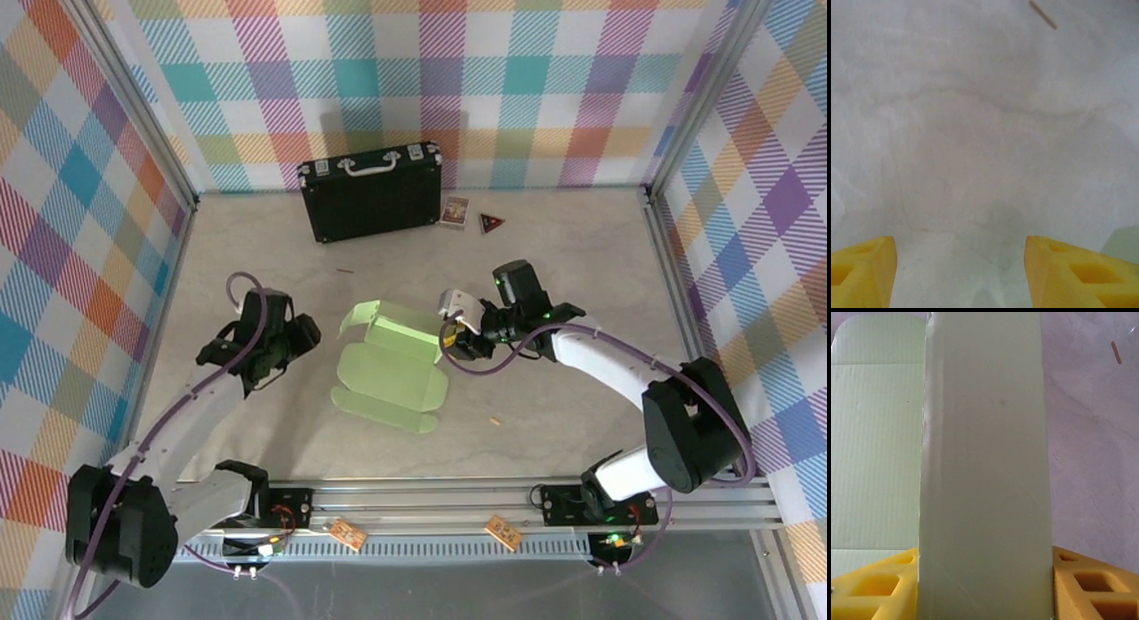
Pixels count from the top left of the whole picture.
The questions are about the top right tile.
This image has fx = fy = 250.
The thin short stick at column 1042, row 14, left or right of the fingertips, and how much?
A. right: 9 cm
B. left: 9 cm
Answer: A. right: 9 cm
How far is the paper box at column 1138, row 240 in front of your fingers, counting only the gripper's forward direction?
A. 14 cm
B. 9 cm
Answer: A. 14 cm
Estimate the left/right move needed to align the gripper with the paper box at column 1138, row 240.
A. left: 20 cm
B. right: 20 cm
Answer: B. right: 20 cm
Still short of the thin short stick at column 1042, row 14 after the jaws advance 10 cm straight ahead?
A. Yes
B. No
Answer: A. Yes
